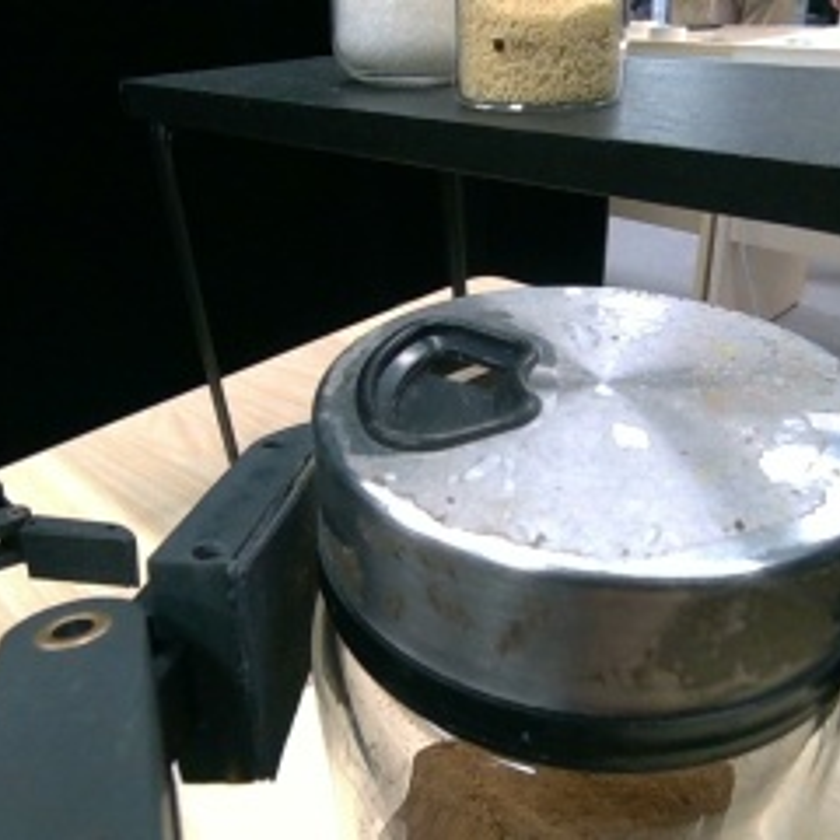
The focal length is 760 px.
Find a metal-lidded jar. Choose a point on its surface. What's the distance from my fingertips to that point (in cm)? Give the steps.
Where the fingertips would meet: at (556, 465), depth ≈ 11.2 cm
Metal-lidded jar: at (540, 47), depth ≈ 23.7 cm
Ahead = object depth − fingertip depth = 23.7 − 11.2 = 12.5 cm
Right of the fingertips ≈ 0.5 cm
Down from the fingertips ≈ -12.3 cm
Distance = √(ahead² + right² + down²) = √(12.5² + 0.5² + (-12.3)²) = 17.5 cm
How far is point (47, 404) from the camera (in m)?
1.26
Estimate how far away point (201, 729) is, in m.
0.07
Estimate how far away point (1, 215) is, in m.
1.11
